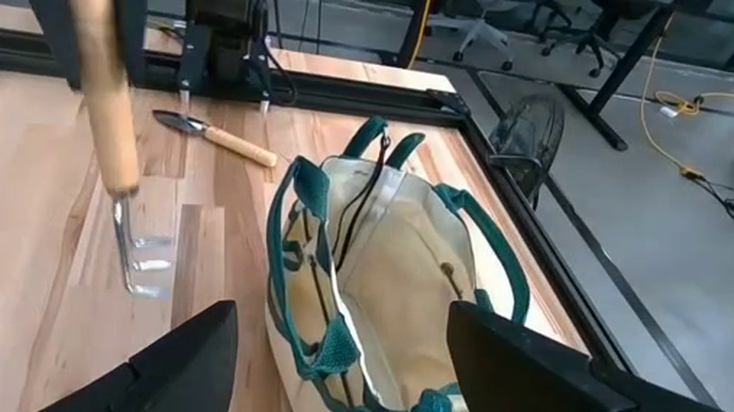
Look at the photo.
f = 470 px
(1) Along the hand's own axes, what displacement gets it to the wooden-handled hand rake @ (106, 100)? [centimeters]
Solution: Left: 8.9cm, up: 4.1cm and forward: 9.4cm
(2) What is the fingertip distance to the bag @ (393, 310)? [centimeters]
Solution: Around 29.3cm
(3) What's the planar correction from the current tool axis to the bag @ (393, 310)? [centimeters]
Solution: Right: 6.1cm and down: 14.0cm
